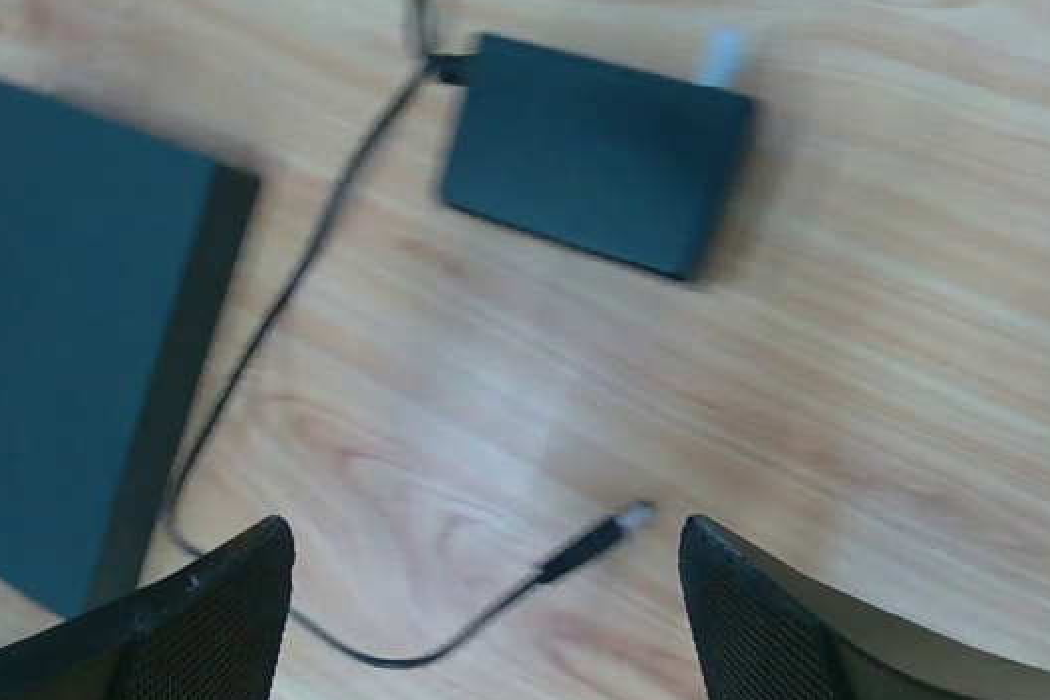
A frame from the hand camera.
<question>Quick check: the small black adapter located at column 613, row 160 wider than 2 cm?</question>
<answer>Yes</answer>
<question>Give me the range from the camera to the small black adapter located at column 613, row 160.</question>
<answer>18.1 cm</answer>
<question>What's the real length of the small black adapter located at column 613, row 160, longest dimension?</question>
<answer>7.0 cm</answer>
